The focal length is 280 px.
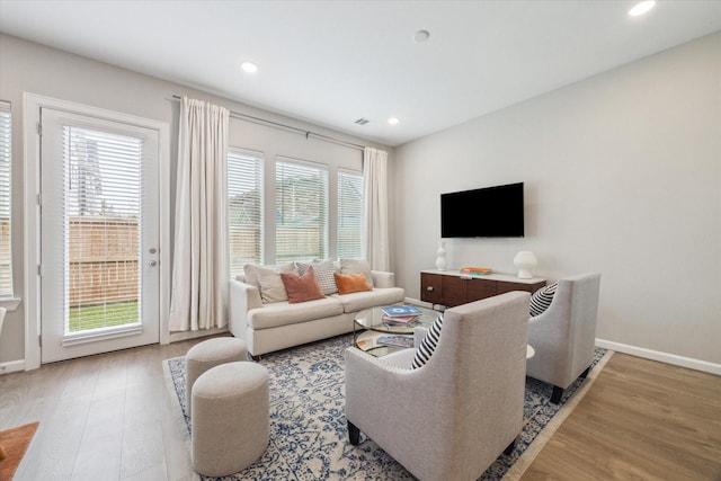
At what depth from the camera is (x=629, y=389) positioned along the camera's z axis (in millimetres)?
2133

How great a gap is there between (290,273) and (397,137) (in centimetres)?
300

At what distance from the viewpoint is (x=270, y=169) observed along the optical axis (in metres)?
3.79

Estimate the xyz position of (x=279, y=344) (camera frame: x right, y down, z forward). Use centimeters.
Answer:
(-79, 101, 273)

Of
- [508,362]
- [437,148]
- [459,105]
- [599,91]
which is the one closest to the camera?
[508,362]

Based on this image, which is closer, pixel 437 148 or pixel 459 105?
pixel 459 105

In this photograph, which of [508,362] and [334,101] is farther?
[334,101]

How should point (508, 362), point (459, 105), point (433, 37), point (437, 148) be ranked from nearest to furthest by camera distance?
point (508, 362)
point (433, 37)
point (459, 105)
point (437, 148)

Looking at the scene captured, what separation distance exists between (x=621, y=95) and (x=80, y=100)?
17.2ft

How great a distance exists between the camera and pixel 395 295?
146 inches

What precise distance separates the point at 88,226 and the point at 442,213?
13.7 feet

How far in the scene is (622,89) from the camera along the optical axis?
2791 millimetres

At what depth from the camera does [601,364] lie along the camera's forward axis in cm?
257

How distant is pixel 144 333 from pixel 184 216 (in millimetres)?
1290

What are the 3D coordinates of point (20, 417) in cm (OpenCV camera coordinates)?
(-215, 112, 177)

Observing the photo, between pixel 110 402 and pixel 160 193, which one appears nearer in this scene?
pixel 110 402

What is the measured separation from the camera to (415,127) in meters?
4.35

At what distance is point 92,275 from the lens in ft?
8.79

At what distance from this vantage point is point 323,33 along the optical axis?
7.70 ft

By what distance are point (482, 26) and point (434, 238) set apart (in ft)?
9.40

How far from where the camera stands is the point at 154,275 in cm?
297

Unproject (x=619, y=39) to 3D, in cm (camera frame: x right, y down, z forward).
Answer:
(223, -173, 241)

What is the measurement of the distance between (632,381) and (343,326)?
2.55 meters
